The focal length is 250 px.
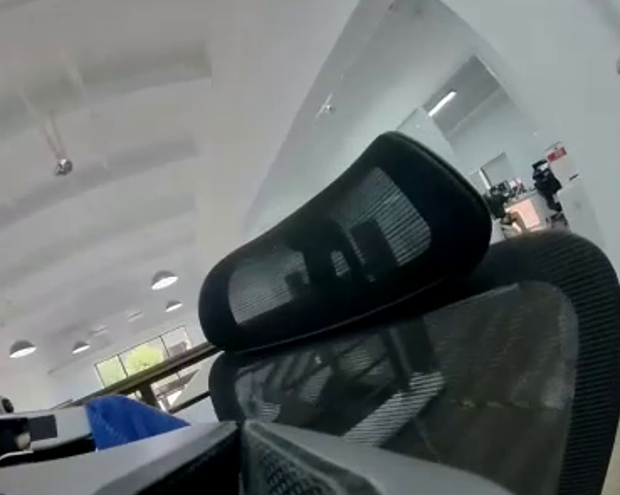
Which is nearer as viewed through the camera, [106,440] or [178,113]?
[106,440]

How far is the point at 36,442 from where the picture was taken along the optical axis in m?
0.079

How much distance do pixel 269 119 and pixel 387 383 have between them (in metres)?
2.244

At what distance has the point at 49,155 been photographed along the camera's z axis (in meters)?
1.976

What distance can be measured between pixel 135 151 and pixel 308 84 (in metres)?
2.594

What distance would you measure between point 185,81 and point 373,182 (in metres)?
3.004

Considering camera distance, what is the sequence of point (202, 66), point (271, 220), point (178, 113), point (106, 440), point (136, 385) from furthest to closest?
point (271, 220) > point (178, 113) > point (202, 66) > point (136, 385) > point (106, 440)

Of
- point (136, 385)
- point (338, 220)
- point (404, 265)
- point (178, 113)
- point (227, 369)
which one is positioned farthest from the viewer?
point (178, 113)

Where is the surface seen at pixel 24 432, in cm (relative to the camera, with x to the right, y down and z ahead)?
(-20.5, 13.0, 7.8)

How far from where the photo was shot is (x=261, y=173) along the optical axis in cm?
251.8

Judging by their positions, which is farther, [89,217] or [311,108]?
[89,217]

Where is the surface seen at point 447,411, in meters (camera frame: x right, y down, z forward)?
(0.152, 0.159, 0.225)

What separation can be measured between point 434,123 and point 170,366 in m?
3.555

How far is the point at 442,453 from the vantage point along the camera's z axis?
212 millimetres

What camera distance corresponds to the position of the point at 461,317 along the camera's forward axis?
235mm

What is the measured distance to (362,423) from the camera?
260 mm

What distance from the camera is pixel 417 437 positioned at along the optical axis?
0.759 feet

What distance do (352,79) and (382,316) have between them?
12.604 ft

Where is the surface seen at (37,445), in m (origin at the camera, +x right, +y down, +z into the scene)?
(-0.190, 0.138, 0.079)

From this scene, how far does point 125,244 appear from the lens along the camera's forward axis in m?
4.293

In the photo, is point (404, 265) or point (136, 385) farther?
point (136, 385)

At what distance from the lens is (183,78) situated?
7.551 feet

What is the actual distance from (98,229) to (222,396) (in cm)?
475.6
